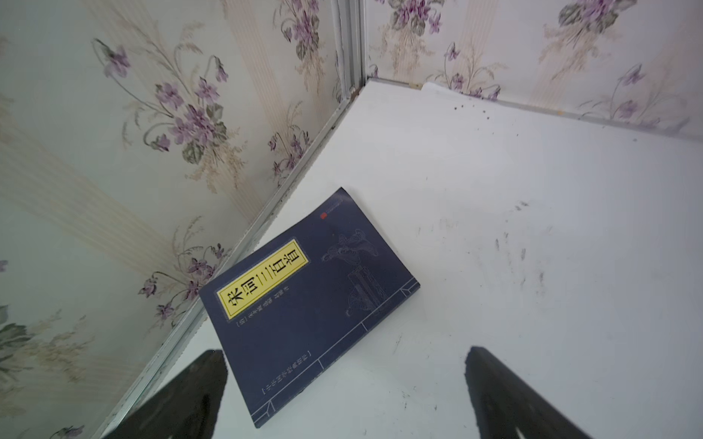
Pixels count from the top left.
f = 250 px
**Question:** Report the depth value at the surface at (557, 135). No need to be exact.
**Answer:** From the lens, the surface at (557, 135) is about 354 millimeters away.

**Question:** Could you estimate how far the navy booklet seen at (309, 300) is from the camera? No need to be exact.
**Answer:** Relative to the camera, the navy booklet seen at (309, 300) sits at a depth of 248 millimeters.

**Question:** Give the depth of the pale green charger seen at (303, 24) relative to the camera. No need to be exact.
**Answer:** This image doesn't seem to have a pale green charger in it.

